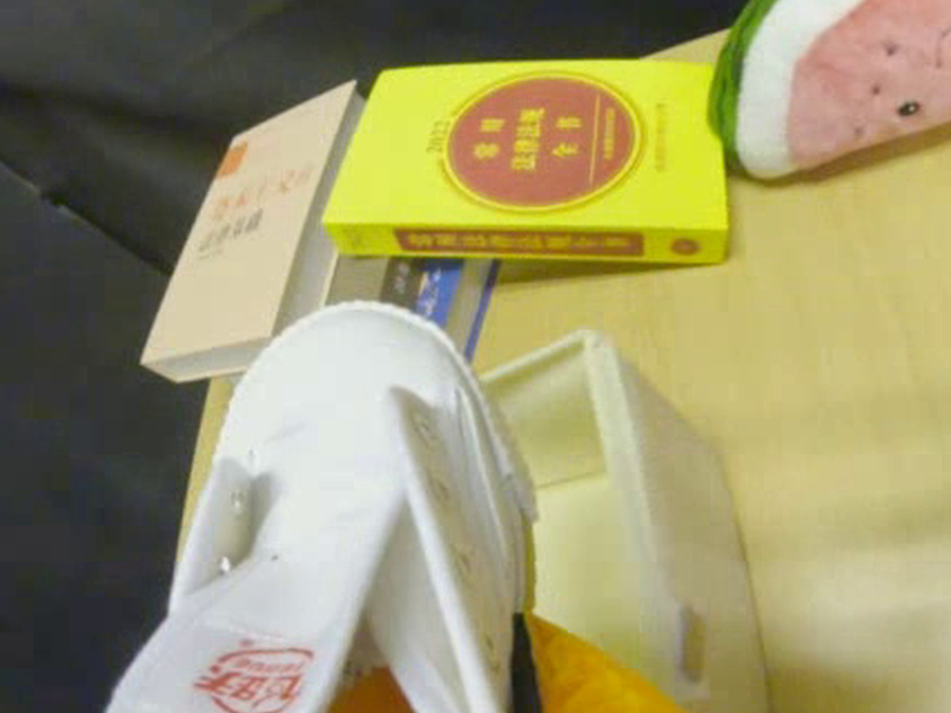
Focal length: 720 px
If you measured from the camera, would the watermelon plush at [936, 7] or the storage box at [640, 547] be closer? The storage box.
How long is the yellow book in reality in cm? 26.6 centimeters.
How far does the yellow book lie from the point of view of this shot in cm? 47.7 centimeters.
